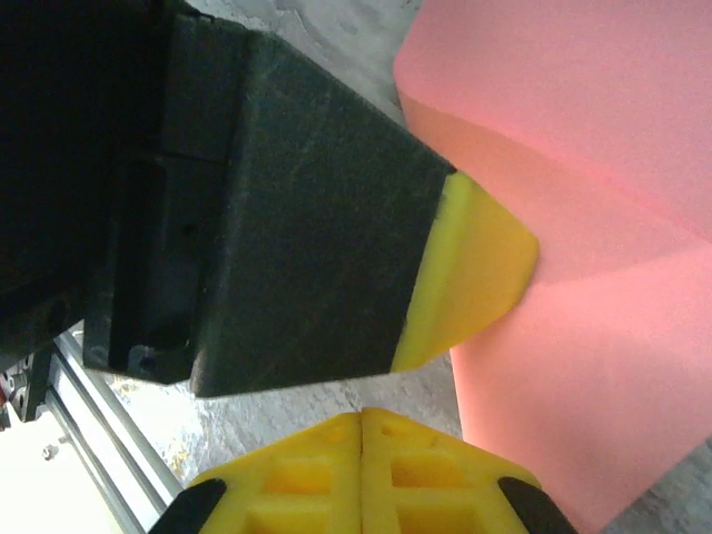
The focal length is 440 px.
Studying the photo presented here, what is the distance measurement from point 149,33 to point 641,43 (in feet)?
0.29

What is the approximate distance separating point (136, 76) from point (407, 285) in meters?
0.05

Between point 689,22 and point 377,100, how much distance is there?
6.9cm

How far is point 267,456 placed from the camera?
0.234 feet

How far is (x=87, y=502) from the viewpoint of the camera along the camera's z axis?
0.851 ft

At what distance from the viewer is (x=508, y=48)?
0.321ft

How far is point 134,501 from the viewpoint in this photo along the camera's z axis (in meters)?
0.23

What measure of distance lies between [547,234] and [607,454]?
4.9 cm

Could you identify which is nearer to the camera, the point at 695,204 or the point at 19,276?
the point at 19,276

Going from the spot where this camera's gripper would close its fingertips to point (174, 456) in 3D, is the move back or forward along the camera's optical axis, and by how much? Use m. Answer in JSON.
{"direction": "forward", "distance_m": 0.104}

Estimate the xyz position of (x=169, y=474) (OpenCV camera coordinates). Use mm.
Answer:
(-88, 97, 201)

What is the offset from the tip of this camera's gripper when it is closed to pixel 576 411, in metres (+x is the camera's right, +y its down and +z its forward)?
(0.047, -0.004, 0.002)

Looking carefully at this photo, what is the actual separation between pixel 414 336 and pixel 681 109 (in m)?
0.07

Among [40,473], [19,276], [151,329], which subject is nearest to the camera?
[19,276]

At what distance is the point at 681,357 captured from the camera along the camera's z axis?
0.08 m

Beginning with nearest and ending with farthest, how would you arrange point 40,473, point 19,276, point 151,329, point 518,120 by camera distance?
1. point 19,276
2. point 151,329
3. point 518,120
4. point 40,473

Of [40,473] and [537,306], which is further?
[40,473]

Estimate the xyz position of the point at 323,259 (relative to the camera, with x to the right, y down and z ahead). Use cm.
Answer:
(-0.5, -0.1, 6.7)

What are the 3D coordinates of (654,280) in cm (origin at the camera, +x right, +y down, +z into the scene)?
(5.9, 0.3, 8.5)

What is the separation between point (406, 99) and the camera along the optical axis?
114mm

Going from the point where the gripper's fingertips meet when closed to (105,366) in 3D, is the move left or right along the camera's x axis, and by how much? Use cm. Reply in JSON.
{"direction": "left", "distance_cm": 4.5}

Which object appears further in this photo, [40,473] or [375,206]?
[40,473]

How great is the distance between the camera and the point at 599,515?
94 millimetres

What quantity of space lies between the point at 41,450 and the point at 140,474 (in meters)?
0.12

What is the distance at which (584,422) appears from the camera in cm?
9.4

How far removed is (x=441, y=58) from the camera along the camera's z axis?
0.353ft

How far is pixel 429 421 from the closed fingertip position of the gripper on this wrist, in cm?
3.1
